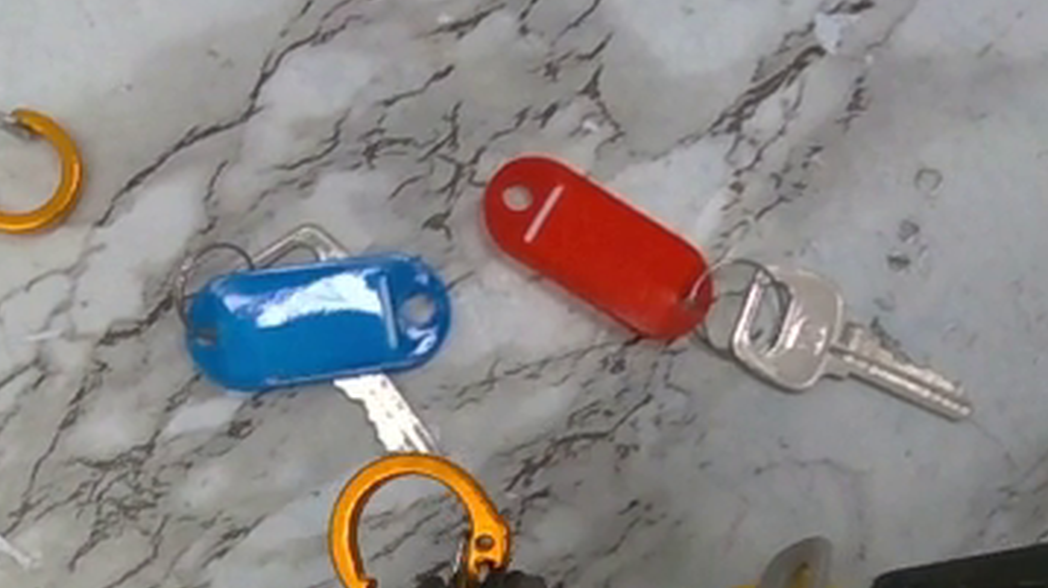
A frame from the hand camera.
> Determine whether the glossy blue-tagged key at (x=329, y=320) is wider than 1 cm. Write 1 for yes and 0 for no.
1
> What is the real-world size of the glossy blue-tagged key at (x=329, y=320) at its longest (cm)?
About 4.8 cm
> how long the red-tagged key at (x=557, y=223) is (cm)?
About 4.8 cm
